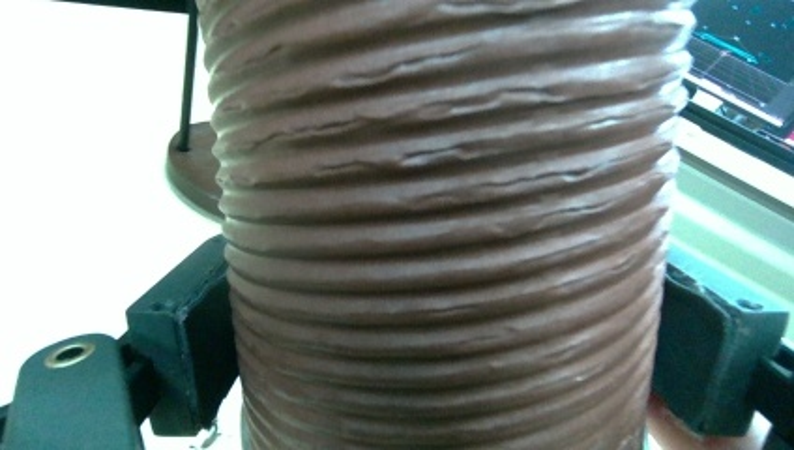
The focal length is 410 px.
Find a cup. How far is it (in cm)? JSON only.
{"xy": [450, 216], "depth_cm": 4.7}
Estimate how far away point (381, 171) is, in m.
0.047
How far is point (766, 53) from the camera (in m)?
1.401
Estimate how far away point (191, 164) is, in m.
0.233
